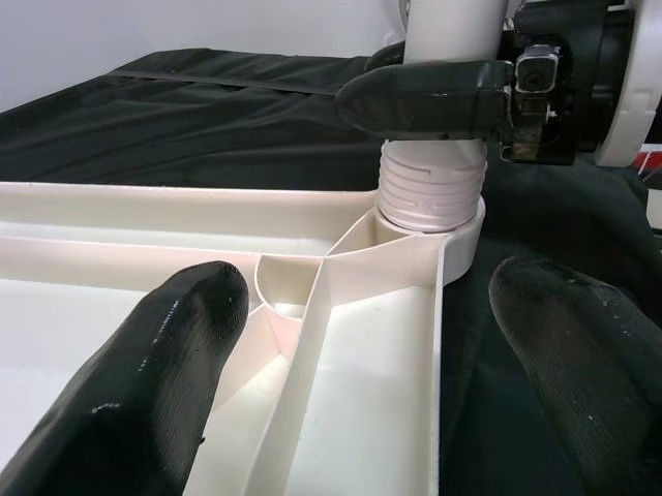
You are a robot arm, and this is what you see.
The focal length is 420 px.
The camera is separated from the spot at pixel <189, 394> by 68 mm.
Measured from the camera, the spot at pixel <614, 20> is 122 mm away.
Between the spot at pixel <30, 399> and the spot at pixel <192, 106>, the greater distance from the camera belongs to the spot at pixel <192, 106>.
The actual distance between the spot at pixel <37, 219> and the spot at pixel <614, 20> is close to 317 mm.
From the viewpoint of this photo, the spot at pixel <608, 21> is 122 mm away.
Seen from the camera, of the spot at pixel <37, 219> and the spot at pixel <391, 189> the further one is the spot at pixel <37, 219>.
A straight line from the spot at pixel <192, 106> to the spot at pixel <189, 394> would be 409 mm long.
